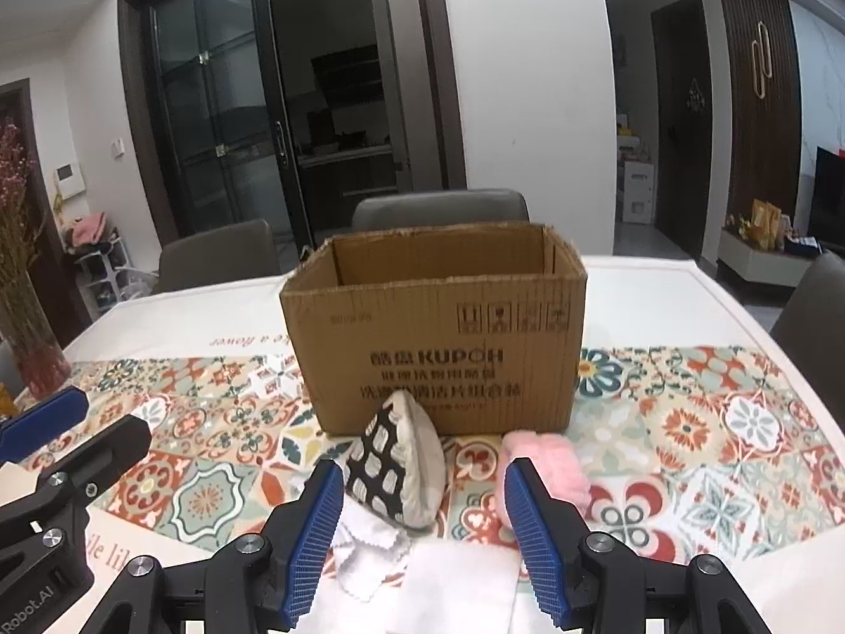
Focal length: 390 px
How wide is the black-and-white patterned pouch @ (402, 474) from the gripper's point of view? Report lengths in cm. 8.0 cm
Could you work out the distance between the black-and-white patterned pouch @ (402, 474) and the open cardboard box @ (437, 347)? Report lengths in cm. 9.7 cm
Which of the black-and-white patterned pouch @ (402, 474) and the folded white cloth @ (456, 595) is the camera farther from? the black-and-white patterned pouch
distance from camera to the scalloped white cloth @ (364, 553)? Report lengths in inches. 10.2 in
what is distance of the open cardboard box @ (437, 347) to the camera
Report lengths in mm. 294 mm
